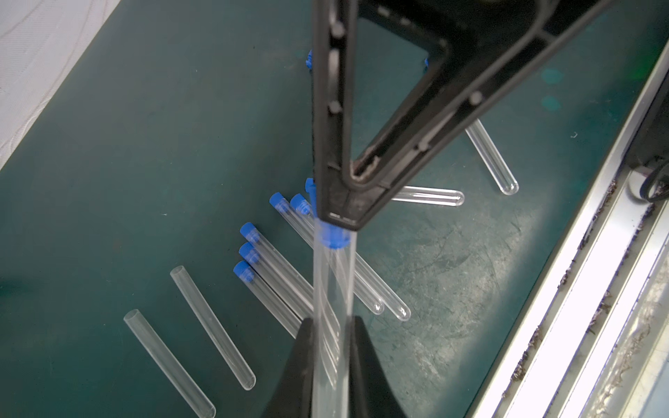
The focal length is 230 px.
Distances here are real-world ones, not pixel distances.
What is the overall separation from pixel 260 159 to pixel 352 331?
24.0 centimetres

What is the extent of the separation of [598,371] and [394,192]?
0.255 m

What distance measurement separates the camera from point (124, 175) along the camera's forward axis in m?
0.319

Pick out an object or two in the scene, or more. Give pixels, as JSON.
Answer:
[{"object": "tube", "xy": [331, 286]}]

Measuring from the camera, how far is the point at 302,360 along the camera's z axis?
0.064 meters

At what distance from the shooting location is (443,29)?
0.056 metres

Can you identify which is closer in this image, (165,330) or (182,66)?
(165,330)

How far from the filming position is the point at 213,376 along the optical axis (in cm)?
24.4

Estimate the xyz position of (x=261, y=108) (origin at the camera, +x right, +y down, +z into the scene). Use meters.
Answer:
(-0.087, -0.111, 0.293)

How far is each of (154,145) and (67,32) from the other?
0.266 metres

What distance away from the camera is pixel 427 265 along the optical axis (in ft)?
0.727

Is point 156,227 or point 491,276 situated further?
point 156,227

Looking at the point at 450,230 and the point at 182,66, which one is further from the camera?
the point at 182,66

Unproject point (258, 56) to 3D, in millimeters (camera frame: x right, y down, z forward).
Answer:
(-96, -182, 309)

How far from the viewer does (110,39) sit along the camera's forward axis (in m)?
0.379

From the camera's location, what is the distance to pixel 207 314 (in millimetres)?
257

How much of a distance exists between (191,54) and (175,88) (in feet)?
0.171

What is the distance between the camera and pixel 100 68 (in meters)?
0.371
